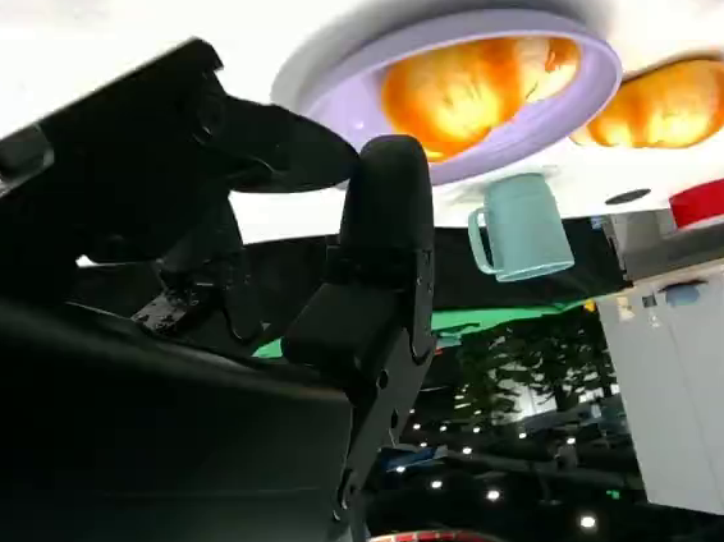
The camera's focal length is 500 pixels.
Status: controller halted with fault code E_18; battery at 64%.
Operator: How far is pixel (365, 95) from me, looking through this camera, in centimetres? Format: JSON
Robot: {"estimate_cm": 28.8}
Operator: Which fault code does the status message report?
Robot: The status message reports fault code E_18.
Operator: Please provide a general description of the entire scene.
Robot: The view appears upside down, with a black robotic gripper in front of a white tabletop that holds bread, a lavender dish, a pale teal mug and a partly visible red object. Beyond the table is a dark indoor space with many small bright lights and a white panelled surface to the right.
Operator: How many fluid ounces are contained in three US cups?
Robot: Three US cups contain 24 US fluid ounces.
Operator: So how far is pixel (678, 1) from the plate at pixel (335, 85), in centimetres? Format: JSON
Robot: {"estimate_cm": 18.6}
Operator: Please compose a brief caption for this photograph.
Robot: Robotic gripper near items on a tabletop
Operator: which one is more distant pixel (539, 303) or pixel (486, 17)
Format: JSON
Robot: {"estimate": "pixel (539, 303)"}
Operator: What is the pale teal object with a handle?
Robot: A mug
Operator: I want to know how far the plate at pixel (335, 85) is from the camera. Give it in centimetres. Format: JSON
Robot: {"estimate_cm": 23.3}
